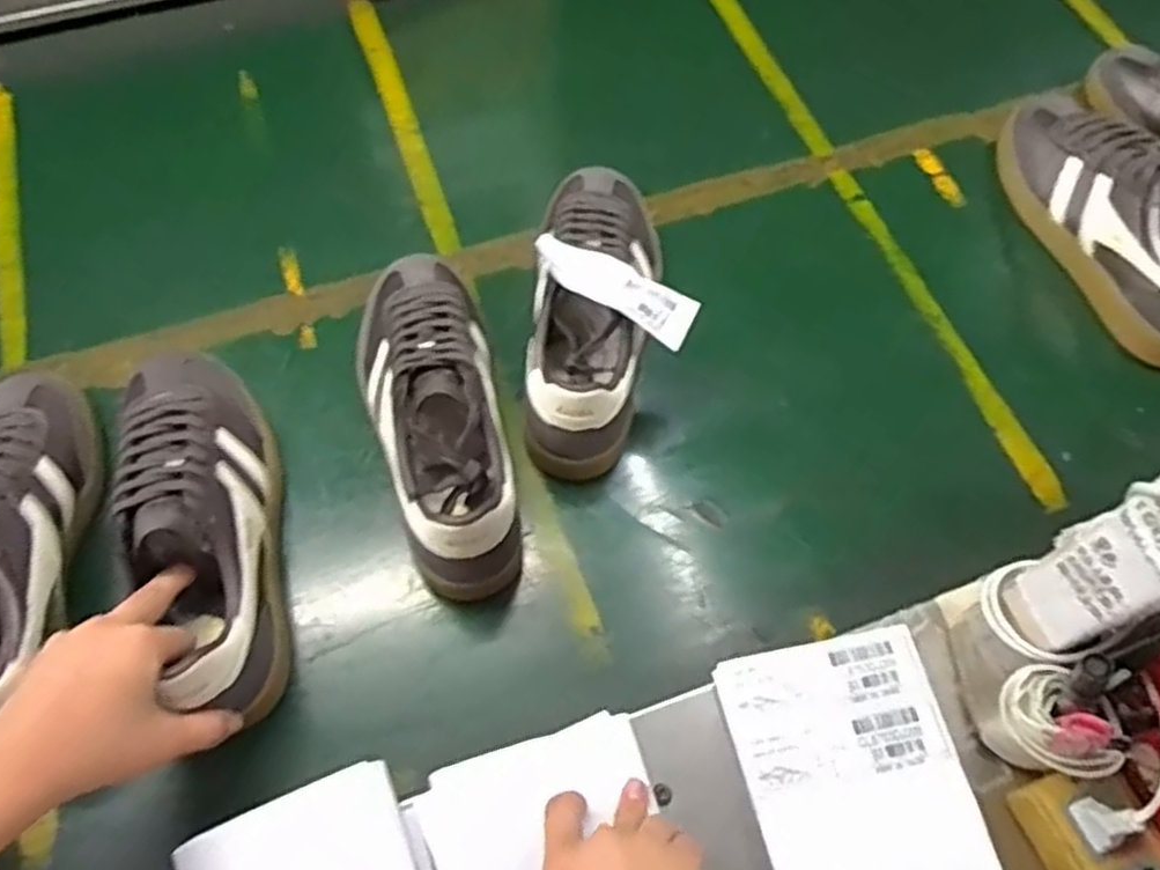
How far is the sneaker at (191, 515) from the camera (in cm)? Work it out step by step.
Edges: (189, 354), (208, 708)
True size across the line of sight ≈ 22.6 cm
Size in the image = √((208 - 189)² + (708 - 354)²) = 355 px
Focal length ≈ 860 px
Distance = focal length × true size / size in the image = 860 × 22.6 / 355 = 54.7 cm
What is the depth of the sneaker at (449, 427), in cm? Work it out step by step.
Edges: (394, 261), (488, 598)
True size across the line of sight ≈ 24.1 cm
Size in the image = √((488 - 394)² + (598 - 261)²) = 350 px
Distance = focal length × true size / size in the image = 860 × 24.1 / 350 = 59.2 cm
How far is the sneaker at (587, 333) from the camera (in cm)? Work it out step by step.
Edges: (609, 168), (576, 483)
True size across the line of sight ≈ 23.5 cm
Size in the image = √((609 - 576)² + (483 - 168)²) = 317 px
Distance = focal length × true size / size in the image = 860 × 23.5 / 317 = 63.8 cm
